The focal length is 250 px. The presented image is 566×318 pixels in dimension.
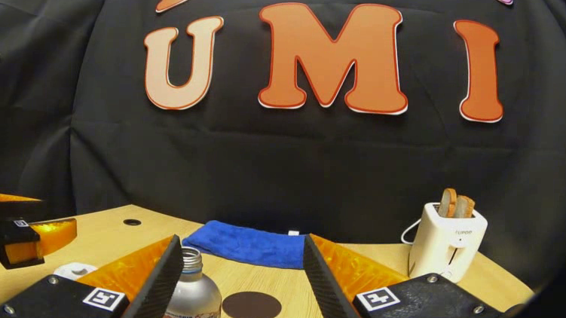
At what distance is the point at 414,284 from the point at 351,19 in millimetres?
624

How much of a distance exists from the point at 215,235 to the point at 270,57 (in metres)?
0.527

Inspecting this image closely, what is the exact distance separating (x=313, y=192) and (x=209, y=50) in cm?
50.6

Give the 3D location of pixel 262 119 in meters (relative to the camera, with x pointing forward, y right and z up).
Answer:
(0.606, -0.048, 0.112)

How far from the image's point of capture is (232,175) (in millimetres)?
647

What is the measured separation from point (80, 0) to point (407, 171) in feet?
4.241

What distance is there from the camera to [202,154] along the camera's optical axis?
654 millimetres

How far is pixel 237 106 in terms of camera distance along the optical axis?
608mm

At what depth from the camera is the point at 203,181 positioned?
26.37 inches

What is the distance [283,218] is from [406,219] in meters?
0.334

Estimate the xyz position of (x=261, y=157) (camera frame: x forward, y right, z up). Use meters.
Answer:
(0.625, -0.054, 0.006)

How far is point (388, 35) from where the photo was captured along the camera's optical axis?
19.53 inches

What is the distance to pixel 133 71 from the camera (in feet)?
2.138

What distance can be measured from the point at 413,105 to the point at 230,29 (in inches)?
20.22

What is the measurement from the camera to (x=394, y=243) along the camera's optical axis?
0.601 metres

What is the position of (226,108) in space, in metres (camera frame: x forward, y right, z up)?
(0.613, -0.141, 0.149)

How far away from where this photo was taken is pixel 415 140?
543mm

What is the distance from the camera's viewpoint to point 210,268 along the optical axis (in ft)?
1.484
